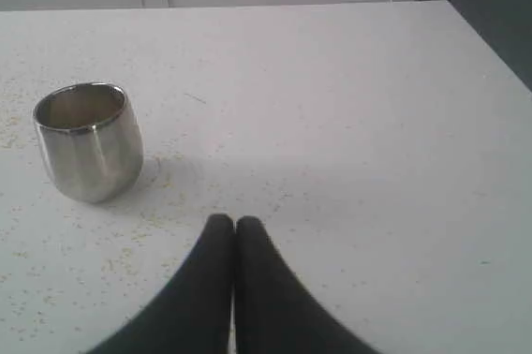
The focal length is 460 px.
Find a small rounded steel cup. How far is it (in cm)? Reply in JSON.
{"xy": [91, 141], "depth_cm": 32.5}
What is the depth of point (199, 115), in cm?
46.0
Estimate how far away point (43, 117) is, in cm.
34.8
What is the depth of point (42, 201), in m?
0.368
